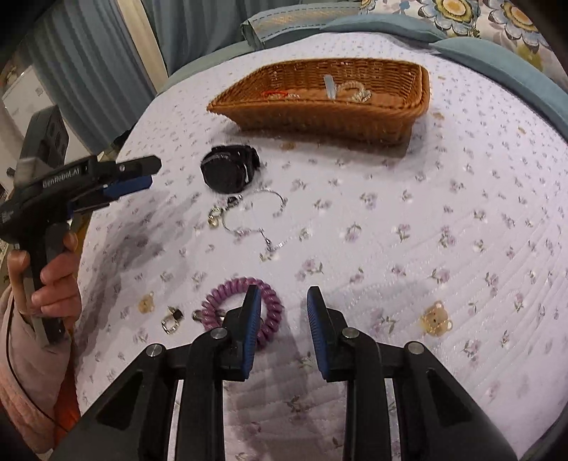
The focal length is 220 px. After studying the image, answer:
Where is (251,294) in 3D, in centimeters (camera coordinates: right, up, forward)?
(-1.7, -3.1, 11.3)

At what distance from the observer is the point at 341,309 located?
12.9 centimetres

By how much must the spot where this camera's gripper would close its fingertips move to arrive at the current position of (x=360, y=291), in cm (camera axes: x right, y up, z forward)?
(4.9, 0.1, 0.3)

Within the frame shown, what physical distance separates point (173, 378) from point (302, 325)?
0.281 feet

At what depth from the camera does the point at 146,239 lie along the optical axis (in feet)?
0.69

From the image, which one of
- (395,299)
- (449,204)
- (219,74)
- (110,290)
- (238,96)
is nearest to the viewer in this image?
(395,299)

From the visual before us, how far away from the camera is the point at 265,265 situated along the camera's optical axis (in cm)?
16.3

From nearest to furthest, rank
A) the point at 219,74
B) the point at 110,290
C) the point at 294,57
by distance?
the point at 110,290 → the point at 294,57 → the point at 219,74

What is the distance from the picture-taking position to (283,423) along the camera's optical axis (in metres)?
0.09

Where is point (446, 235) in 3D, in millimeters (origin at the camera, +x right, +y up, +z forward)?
(123, 1, 131)

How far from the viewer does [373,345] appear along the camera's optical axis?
0.07 m

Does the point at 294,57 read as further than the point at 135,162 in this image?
Yes

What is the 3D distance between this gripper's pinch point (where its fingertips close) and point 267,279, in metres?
0.03

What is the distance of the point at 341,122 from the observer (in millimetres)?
195

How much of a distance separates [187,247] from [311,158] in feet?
0.51

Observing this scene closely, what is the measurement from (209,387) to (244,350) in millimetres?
24

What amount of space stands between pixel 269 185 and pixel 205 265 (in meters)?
0.10

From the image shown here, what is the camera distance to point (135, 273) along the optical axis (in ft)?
0.62

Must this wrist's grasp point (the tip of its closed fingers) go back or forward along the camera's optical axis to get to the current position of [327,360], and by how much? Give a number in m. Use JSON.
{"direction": "back", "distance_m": 0.059}

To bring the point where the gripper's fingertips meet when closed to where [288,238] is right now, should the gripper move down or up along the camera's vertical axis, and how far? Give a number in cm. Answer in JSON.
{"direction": "up", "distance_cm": 3.5}

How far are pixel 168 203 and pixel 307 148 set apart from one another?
0.18 metres

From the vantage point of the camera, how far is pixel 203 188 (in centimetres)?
23.4

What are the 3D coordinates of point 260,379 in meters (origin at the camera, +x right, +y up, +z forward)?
(-0.014, -0.087, 0.112)

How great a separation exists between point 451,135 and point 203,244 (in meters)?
0.31

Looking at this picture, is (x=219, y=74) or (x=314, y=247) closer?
(x=314, y=247)

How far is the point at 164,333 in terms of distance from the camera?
144 mm

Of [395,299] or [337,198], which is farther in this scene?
[337,198]
